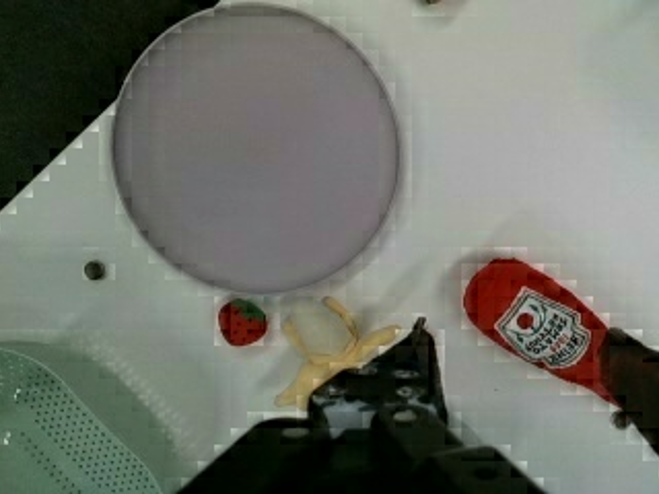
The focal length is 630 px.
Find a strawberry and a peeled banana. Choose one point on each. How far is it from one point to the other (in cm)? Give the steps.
Strawberry: at (241, 320), depth ≈ 55.2 cm
Peeled banana: at (330, 344), depth ≈ 54.9 cm
Offset across the image ≈ 8.0 cm
Depth offset = 55.2 − 54.9 = 0.3 cm
Total distance = √(offset across the image² + depth offset²) = √(8.0² + 0.3²) = 8.0 cm
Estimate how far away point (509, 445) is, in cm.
54.9
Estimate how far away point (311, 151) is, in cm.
52.3
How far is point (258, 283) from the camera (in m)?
0.524
